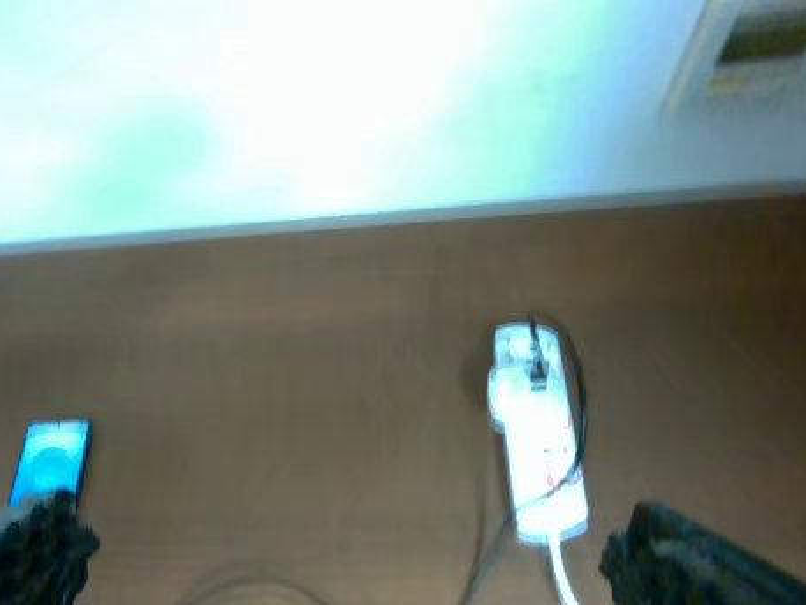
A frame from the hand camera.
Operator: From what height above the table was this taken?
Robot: It's 58.2 centimeters up.
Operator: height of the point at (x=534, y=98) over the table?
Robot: Its height is 17.2 centimeters.
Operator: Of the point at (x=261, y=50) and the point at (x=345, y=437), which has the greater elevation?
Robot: The point at (x=261, y=50) is higher.
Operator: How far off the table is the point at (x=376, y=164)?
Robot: It's 9.6 centimeters up.
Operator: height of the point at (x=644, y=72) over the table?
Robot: Its height is 19.4 centimeters.
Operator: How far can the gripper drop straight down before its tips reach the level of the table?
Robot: I'd estimate 48.3 centimeters.
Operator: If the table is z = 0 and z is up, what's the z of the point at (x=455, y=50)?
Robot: It's 23.6 centimeters up.
